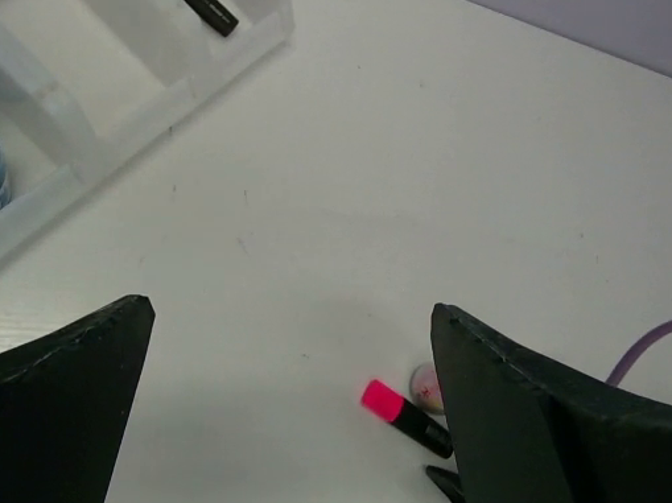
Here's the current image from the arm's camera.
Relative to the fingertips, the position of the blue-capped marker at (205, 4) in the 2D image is higher.
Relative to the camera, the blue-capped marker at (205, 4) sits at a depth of 48.2 cm.
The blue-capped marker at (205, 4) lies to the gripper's left.
